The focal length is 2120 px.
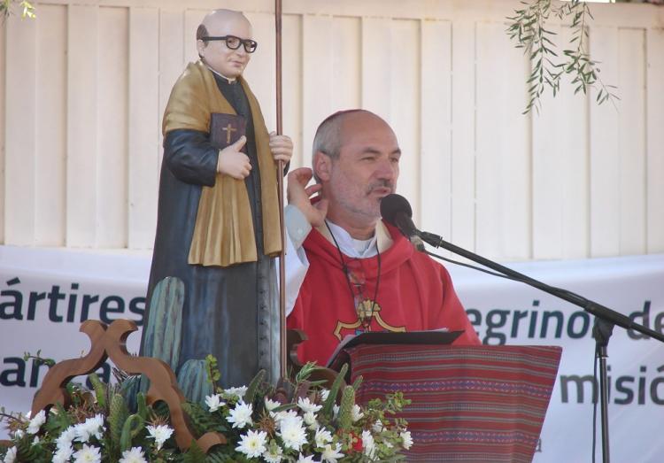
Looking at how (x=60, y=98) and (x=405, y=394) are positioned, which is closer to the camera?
(x=405, y=394)

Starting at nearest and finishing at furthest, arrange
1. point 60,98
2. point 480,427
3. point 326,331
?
point 480,427, point 326,331, point 60,98

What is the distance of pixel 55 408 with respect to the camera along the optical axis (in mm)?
5320

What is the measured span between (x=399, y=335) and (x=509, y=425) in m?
0.43

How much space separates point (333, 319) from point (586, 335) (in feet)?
8.56

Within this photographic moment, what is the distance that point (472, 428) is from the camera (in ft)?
21.1

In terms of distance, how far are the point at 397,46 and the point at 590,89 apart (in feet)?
3.78

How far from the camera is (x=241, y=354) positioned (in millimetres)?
5445

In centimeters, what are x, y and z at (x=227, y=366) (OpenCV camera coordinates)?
(-27, 34, 540)

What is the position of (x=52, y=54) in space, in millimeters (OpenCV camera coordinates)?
(-1385, -878, 10523)

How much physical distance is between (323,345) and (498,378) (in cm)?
186

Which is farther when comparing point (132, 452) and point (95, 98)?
point (95, 98)

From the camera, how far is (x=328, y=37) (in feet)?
36.1

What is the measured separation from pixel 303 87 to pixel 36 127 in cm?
142

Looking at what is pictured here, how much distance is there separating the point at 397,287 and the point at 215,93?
10.4ft

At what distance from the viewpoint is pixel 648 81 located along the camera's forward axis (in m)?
11.7

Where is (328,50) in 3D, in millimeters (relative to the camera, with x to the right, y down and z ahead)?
(-21, -941, 11008)

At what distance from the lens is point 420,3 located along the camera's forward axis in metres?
11.2

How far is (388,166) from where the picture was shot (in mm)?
8586

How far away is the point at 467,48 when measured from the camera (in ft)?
37.2

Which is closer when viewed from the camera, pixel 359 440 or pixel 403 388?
pixel 359 440

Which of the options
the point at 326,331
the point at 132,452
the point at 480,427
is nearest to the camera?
the point at 132,452

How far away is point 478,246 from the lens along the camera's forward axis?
11.4m
